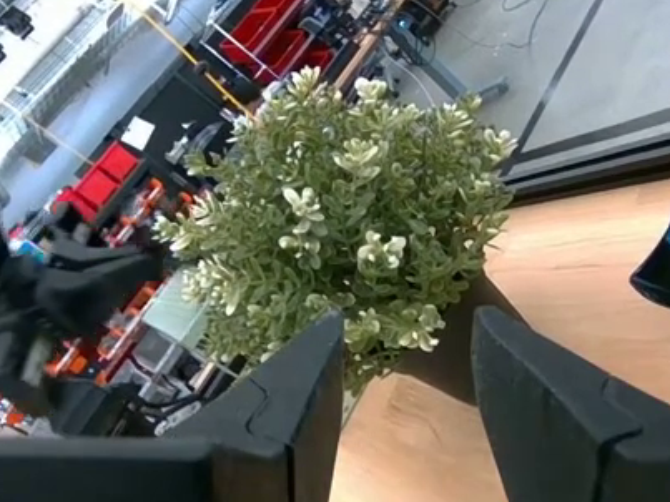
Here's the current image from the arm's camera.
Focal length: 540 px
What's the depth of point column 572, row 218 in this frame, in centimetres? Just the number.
37.6
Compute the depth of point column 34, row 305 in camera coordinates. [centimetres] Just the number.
38.0
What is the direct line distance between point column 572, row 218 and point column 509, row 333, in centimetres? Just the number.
31.9
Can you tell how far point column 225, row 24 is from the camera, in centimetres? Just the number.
351.3
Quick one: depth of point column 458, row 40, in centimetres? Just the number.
376.8
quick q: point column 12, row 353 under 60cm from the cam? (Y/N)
Y
